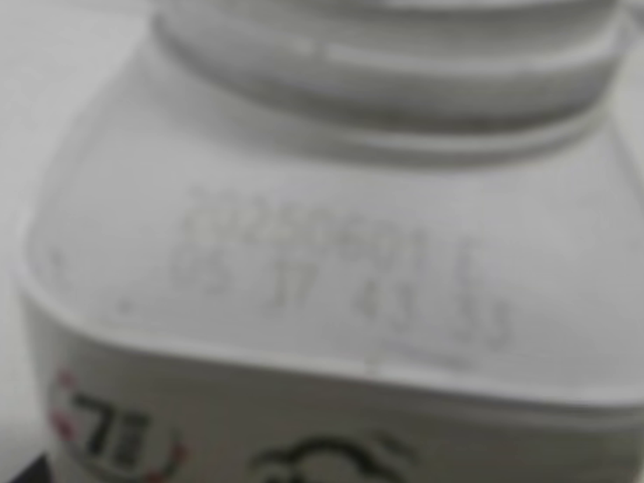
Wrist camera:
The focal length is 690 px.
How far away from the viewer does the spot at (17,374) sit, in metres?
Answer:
~0.144 m
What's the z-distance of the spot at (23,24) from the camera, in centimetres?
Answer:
~31.1 cm
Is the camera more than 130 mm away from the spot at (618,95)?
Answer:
yes
